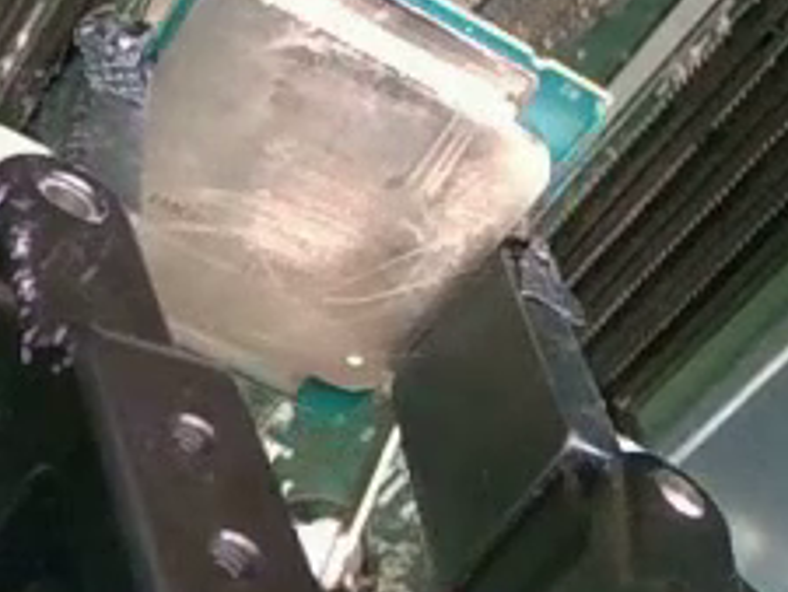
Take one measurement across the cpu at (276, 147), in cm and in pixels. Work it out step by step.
Real span ≈ 4.1 cm
Edge pixels: (149, 75), (475, 259)
Span in pixels = √((475 - 149)² + (259 - 75)²) = 374 px
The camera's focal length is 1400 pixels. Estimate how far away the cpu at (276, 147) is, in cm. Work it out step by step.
Depth = focal length × real span / span in pixels = 1400 × 4.1 / 374 = 15.3 cm
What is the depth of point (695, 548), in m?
0.11
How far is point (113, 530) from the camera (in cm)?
7.7
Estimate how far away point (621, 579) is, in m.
0.10
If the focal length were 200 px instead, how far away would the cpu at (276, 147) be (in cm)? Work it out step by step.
Depth = focal length × real span / span in pixels = 200 × 4.1 / 374 = 2.2 cm
